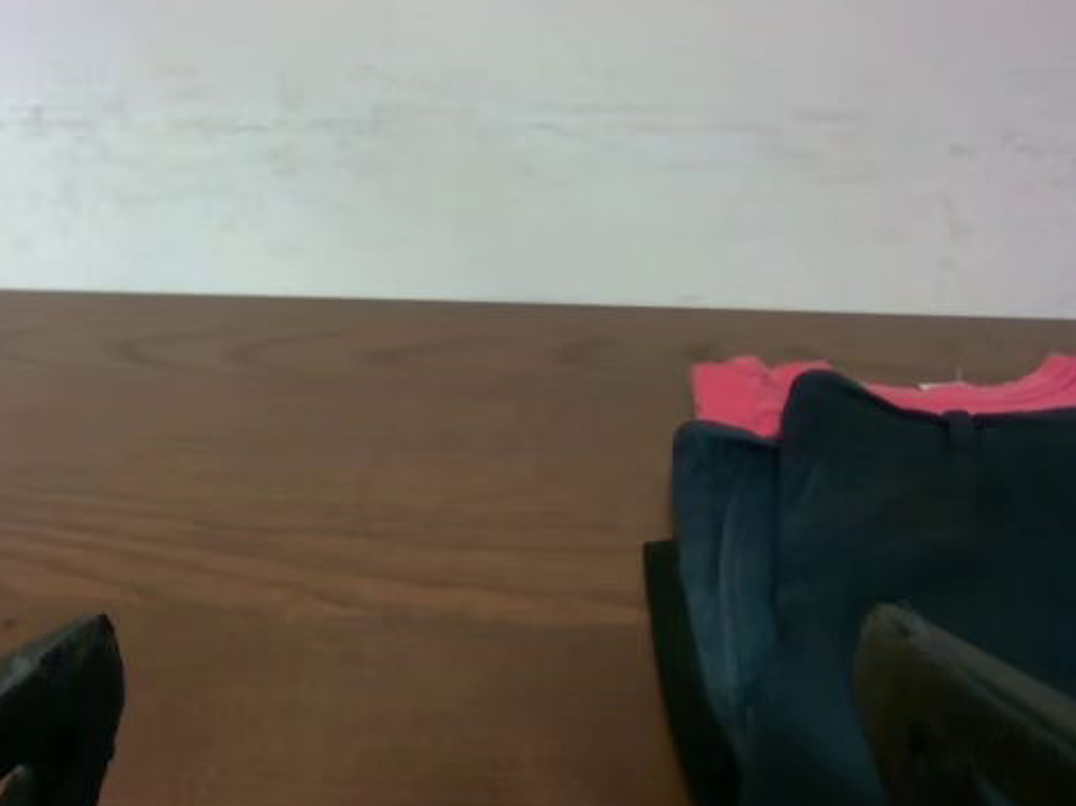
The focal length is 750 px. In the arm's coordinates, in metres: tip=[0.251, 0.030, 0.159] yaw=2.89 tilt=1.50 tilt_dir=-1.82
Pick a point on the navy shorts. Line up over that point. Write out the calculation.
Navy shorts: pixel (950, 496)
Going straight down, the gripper lands: below the image
Gap right in the image ≈ 0.210 m
Gap up in the image ≈ 0.214 m
Image right, in the arm's axes = (cos(yaw), sin(yaw)) = (cos(2.89), sin(2.89)) = (-0.969, 0.249)
Image up, in the arm's axes = (-sin(yaw), cos(yaw)) = (-0.249, -0.969)
Move = gap right · image right + gap up · image up = 0.210 · (-0.969, 0.249) + 0.214 · (-0.249, -0.969) = (-0.257, -0.155) m
Goal = tip + move = (0.251, 0.030) + (-0.257, -0.155) = (-0.006, -0.125) m
Length of the move = √((-0.257)² + (-0.155)²) = 0.300 m
Lined up before the move (within 0.02 m)? 0.300 ≥ 0.02, so no
